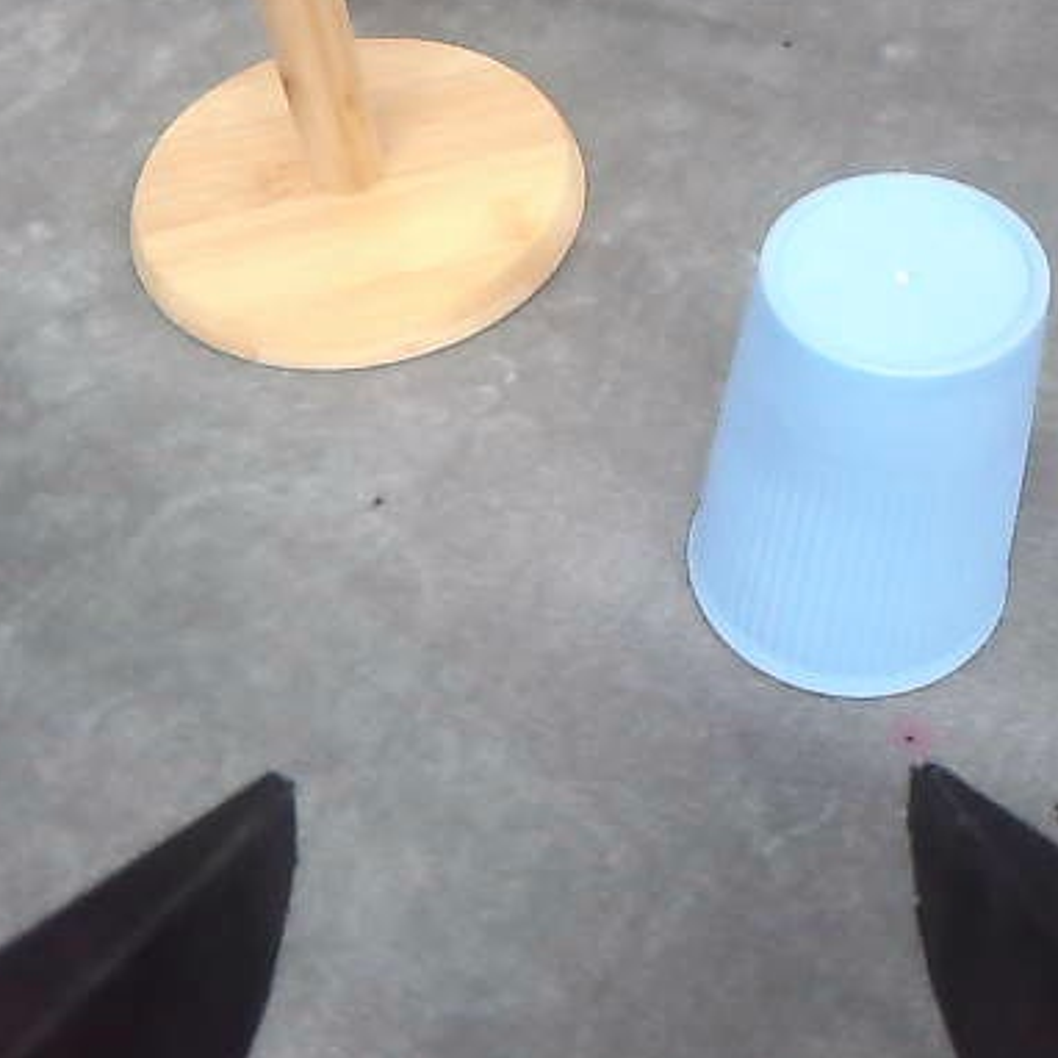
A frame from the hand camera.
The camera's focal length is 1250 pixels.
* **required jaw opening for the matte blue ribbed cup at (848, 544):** 66 mm
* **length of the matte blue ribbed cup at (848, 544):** 126 mm
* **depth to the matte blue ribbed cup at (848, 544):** 274 mm
